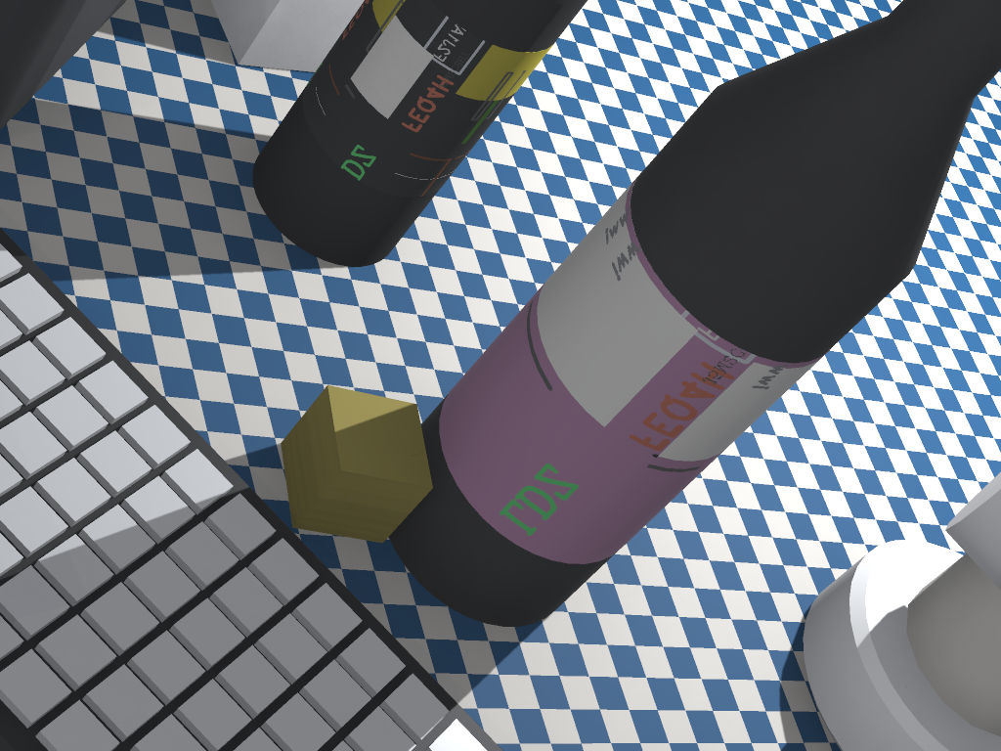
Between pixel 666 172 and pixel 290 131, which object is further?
pixel 290 131

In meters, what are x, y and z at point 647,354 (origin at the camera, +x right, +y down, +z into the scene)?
(0.042, -0.006, 0.590)

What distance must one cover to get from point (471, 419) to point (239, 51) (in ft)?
0.697

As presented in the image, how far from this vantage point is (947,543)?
84.3cm

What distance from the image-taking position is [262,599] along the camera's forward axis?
0.610 m

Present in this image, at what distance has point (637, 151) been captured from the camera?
89.4 cm

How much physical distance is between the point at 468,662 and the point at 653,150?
0.314m

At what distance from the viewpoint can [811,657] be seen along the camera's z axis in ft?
2.433

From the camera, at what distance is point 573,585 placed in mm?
673

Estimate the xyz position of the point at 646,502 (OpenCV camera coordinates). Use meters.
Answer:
(0.045, 0.039, 0.635)

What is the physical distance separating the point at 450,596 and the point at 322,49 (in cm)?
23.8

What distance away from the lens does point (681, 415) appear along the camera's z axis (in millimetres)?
601

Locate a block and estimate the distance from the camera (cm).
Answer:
[355, 464], 64.1 cm

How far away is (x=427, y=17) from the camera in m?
0.669

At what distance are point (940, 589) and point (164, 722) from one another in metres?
0.297

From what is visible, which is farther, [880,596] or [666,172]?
[880,596]

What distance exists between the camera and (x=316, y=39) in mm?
787

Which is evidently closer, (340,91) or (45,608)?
(45,608)
